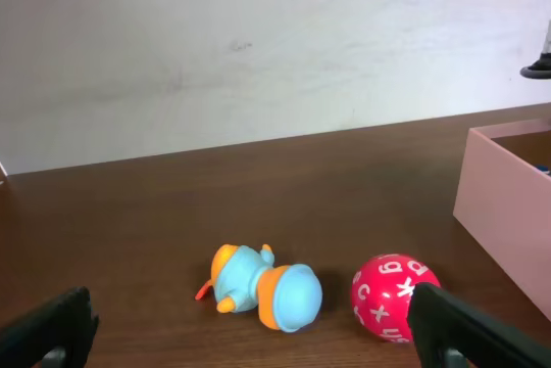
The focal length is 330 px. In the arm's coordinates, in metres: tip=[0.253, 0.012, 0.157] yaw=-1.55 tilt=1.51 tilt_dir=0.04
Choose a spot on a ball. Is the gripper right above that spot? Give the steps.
Ball: at (391, 296)
Going straight down, the gripper lands: below the image
Error right in the image ~ 0.078 m
Error up in the image ~ 0.094 m
Image right, in the arm's axes = (cos(yaw), sin(yaw)) = (cos(-1.55), sin(-1.55)) = (0.021, -1.000)
Image up, in the arm's axes = (-sin(yaw), cos(yaw)) = (1.000, 0.021)
Move = error right * image right + error up * image up = 0.078 * (0.021, -1.000) + 0.094 * (1.000, 0.021) = (0.096, -0.076) m
Goal = tip + move = (0.253, 0.012) + (0.096, -0.076) = (0.349, -0.064) m
Length of the move = sqrt(0.096**2 + (-0.076)**2) = 0.122 m
Lined up (within 0.02 m)? 0.122 >= 0.02, so no
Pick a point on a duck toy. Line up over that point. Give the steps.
Duck toy: at (270, 289)
Going straight down, the gripper lands: below the image
Error right in the image ~ -0.007 m
Error up in the image ~ 0.120 m
Image right, in the arm's axes = (cos(yaw), sin(yaw)) = (cos(-1.55), sin(-1.55)) = (0.021, -1.000)
Image up, in the arm's axes = (-sin(yaw), cos(yaw)) = (1.000, 0.021)
Move = error right * image right + error up * image up = -0.007 * (0.021, -1.000) + 0.120 * (1.000, 0.021) = (0.120, 0.010) m
Goal = tip + move = (0.253, 0.012) + (0.120, 0.010) = (0.373, 0.022) m
Length of the move = sqrt(0.120**2 + 0.010**2) = 0.120 m
Lined up already (within 0.02 m)? 0.120 >= 0.02, so no
